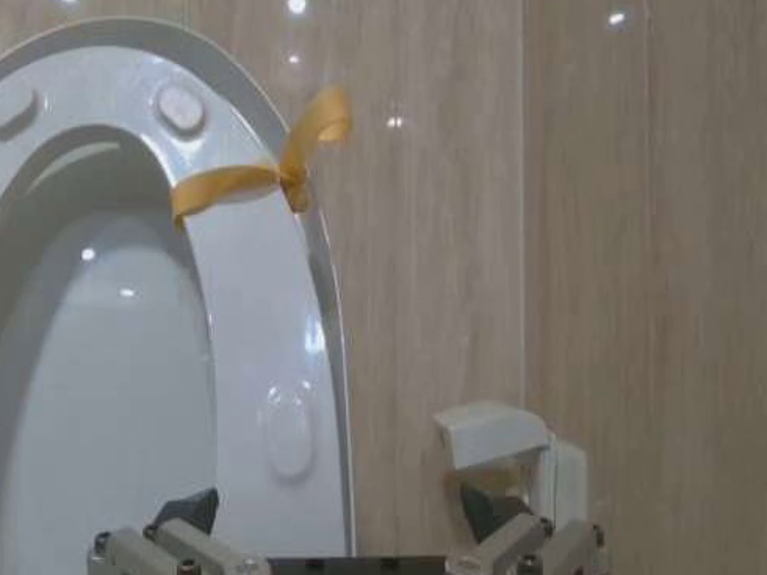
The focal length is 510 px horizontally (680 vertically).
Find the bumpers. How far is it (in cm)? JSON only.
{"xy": [180, 110], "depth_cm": 38.5}
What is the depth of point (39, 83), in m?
0.395
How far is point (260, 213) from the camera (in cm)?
37.3
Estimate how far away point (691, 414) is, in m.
0.420
